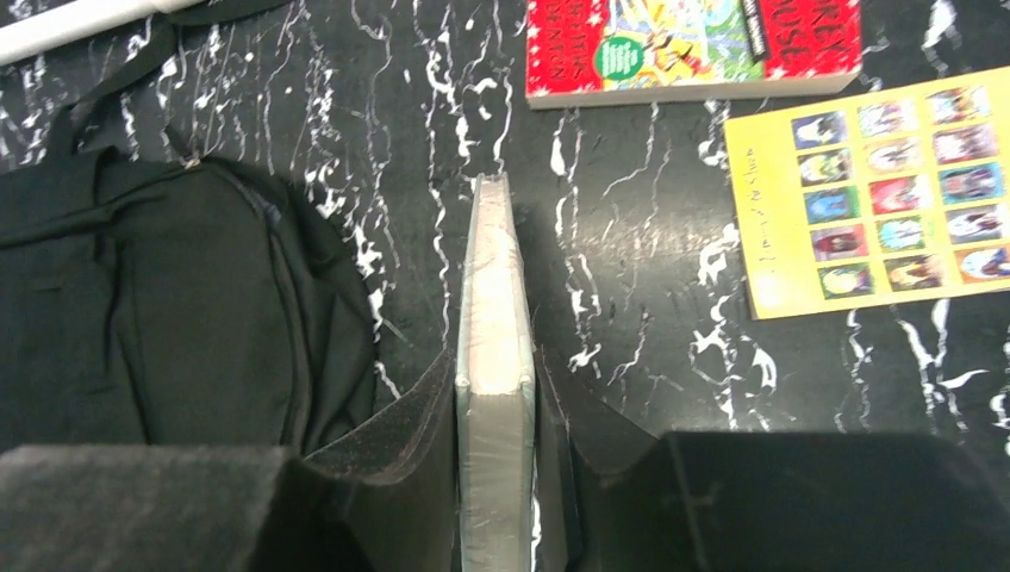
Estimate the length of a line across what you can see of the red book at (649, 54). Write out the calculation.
True size ~ 19.9 cm
Edge pixels: (528, 54), (861, 54)
Size in the image = 861 - 528 = 333 px
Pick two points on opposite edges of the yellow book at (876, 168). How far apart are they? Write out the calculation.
True size ~ 12.6 cm
Edge pixels: (867, 96), (895, 301)
Size in the image = sqrt((895 - 867)**2 + (301 - 96)**2) = 207 px
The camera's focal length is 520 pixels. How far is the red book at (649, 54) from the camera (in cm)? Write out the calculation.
Distance = focal length * true size / size in the image = 520 * 19.9 / 333 = 31.1 cm
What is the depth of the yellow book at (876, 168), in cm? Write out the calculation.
Distance = focal length * true size / size in the image = 520 * 12.6 / 207 = 31.7 cm
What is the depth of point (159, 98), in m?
0.440
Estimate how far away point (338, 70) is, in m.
0.401
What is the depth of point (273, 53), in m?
0.415
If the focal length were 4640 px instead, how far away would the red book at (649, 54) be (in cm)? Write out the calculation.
Distance = focal length * true size / size in the image = 4640 * 19.9 / 333 = 277.3 cm
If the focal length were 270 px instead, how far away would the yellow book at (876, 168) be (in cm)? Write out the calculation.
Distance = focal length * true size / size in the image = 270 * 12.6 / 207 = 16.4 cm
